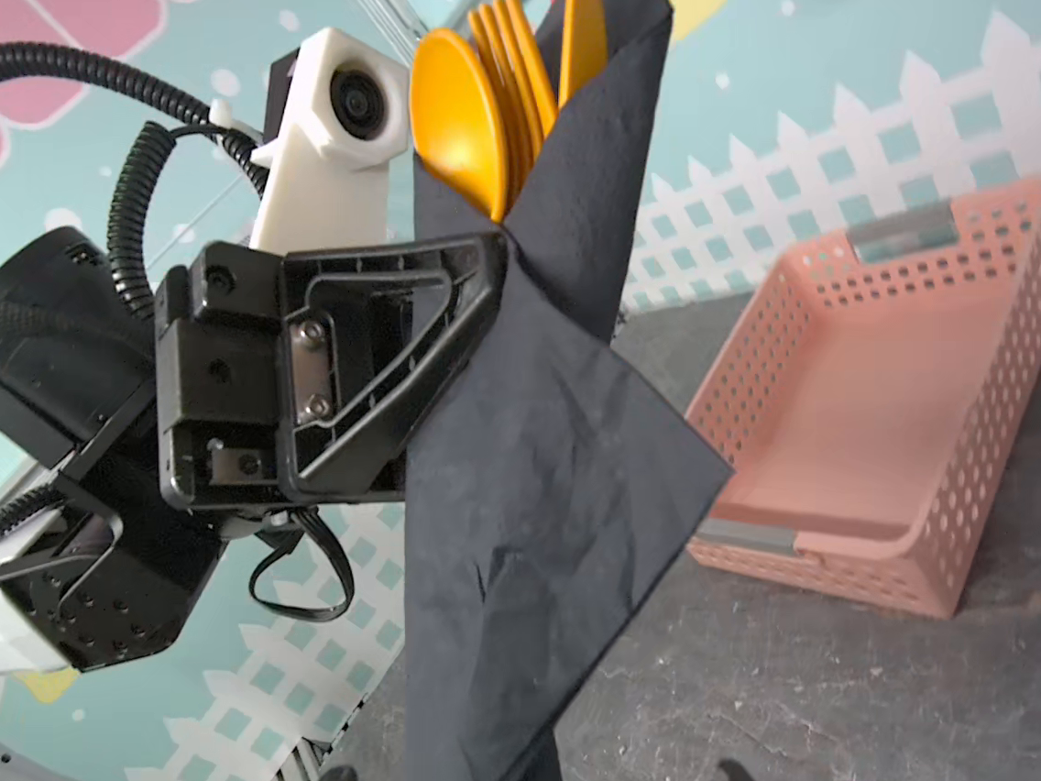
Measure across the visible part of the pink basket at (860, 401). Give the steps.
True size ≈ 22.2 cm
Edge pixels: (738, 323), (1019, 421)
Size in pixels = √((1019 − 738)² + (421 − 323)²) = 298 px
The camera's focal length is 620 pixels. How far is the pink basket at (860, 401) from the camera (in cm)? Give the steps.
Depth = focal length × true size / size in pixels = 620 × 22.2 / 298 = 46.2 cm
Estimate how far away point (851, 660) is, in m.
0.385
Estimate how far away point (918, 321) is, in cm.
51.8
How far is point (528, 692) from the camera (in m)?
0.123
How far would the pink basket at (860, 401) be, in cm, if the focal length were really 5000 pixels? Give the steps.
Depth = focal length × true size / size in pixels = 5000 × 22.2 / 298 = 372.5 cm
